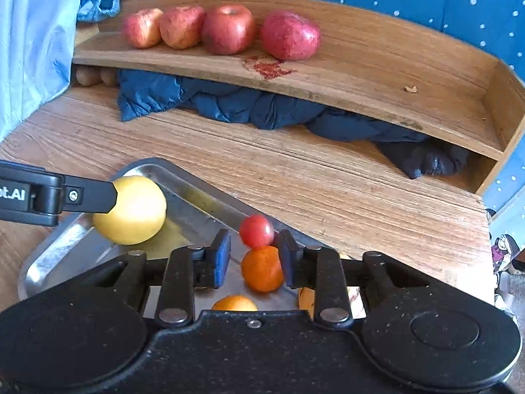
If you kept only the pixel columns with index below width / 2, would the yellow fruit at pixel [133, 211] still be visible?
Yes.
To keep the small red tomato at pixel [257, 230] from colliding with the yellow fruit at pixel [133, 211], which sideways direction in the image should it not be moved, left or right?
Left.
